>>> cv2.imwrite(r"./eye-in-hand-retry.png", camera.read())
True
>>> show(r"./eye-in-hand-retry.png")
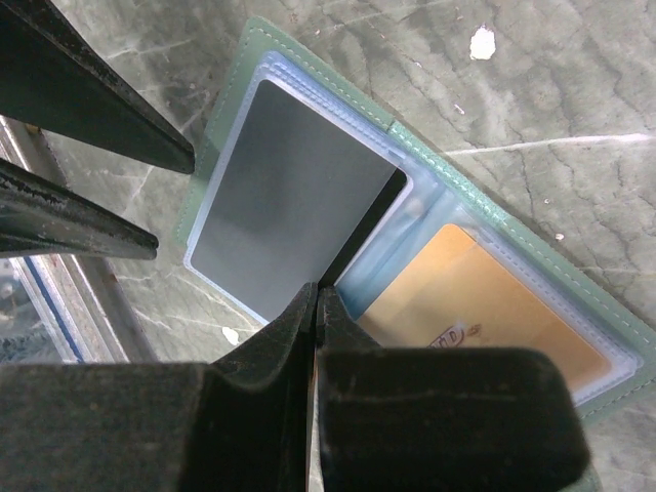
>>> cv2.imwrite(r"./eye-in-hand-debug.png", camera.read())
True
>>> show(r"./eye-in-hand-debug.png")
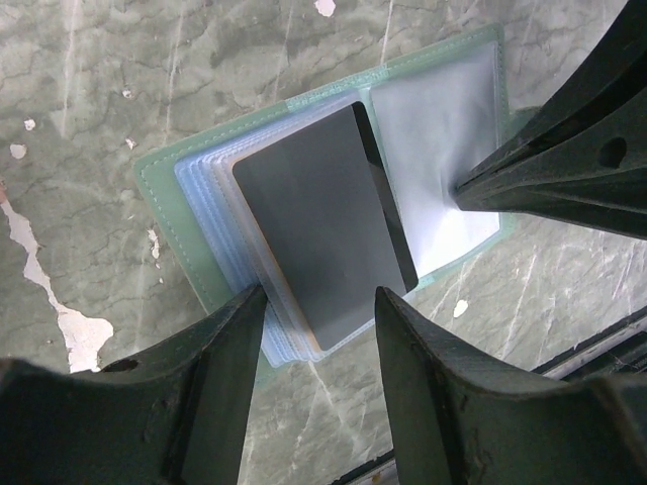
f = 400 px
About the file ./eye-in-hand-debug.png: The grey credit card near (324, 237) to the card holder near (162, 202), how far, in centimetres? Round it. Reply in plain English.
It comes to 6 centimetres.
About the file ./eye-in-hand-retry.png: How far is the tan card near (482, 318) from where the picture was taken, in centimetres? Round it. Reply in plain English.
About 12 centimetres.
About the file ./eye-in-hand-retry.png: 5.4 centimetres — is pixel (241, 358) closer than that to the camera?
nope
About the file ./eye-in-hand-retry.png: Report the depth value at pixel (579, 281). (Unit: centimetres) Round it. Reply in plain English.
I'd say 11 centimetres.
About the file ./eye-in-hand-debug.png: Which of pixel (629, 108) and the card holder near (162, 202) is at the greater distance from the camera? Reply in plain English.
I'd go with the card holder near (162, 202).
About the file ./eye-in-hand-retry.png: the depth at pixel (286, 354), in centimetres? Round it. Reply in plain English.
It's 8 centimetres away.
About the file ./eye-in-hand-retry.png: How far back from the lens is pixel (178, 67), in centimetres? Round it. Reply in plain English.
Estimated at 16 centimetres.
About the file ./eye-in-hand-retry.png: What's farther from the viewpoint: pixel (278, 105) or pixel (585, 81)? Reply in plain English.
Pixel (278, 105) sits farther back.
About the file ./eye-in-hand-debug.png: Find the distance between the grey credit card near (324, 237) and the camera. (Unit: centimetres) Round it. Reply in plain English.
I'd say 15 centimetres.
